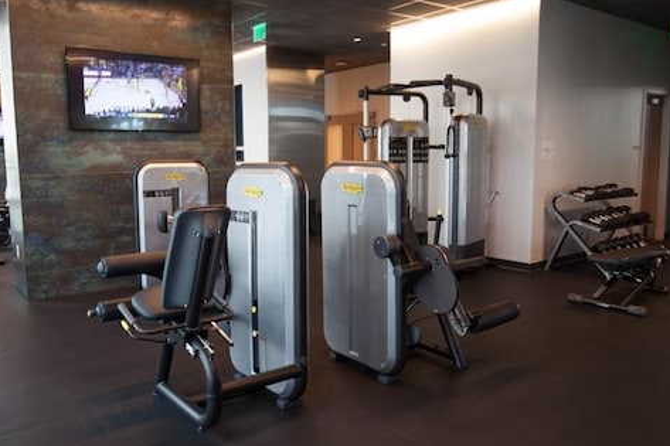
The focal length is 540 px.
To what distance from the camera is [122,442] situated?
2501mm

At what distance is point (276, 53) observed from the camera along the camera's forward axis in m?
8.84

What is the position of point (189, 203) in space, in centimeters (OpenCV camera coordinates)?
(-130, -18, 473)

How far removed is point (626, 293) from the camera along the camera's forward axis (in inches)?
206

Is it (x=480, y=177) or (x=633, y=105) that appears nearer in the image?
(x=480, y=177)

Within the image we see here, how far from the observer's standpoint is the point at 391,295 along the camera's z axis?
3.04 metres

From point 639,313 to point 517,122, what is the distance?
8.49 feet

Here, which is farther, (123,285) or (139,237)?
(123,285)

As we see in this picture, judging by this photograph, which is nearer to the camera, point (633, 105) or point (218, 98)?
point (218, 98)

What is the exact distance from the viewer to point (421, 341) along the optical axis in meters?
3.67

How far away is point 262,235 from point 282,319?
1.47 feet

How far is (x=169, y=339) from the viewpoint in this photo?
264 centimetres

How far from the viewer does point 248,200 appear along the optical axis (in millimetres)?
2889

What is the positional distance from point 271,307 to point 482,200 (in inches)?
160

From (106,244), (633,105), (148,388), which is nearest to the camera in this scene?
(148,388)

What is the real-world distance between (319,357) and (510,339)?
55.9 inches

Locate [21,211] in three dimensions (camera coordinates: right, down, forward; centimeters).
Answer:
(-291, -11, 489)

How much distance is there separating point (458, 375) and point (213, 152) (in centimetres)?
386

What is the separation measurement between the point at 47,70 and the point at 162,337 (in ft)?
11.5

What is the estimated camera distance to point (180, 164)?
4.63 metres

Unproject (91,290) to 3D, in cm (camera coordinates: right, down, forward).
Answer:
(-244, 68, 531)

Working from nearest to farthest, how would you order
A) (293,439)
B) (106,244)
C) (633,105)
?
1. (293,439)
2. (106,244)
3. (633,105)

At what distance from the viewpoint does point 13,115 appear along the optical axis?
4834 mm
